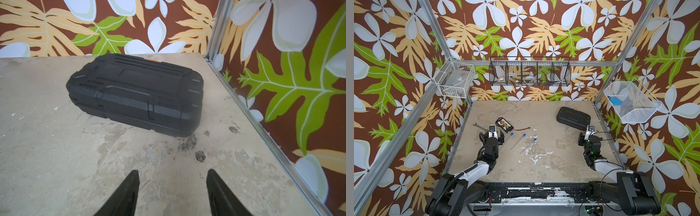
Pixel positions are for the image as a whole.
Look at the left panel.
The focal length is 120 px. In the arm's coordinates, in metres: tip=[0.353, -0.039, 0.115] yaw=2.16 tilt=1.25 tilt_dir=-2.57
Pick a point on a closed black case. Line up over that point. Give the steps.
Closed black case: pixel (134, 93)
Going straight down, the gripper lands at: (168, 203)
Offset right in the image ≈ -0.063 m
Offset up in the image ≈ 0.125 m
Image right, in the arm's axes = (cos(yaw), sin(yaw)) = (cos(2.16), sin(2.16)) = (-0.556, 0.831)
Image up, in the arm's axes = (-sin(yaw), cos(yaw)) = (-0.831, -0.556)
Move = offset right · image right + offset up · image up = -0.063 · (-0.556, 0.831) + 0.125 · (-0.831, -0.556) = (-0.069, -0.122) m
Goal = tip + move = (0.353, -0.039) + (-0.069, -0.122) = (0.284, -0.161) m
Distance to move = √((-0.069)² + (-0.122)²) = 0.140 m
Lined up already (within 0.02 m)? 0.140 ≥ 0.02, so no
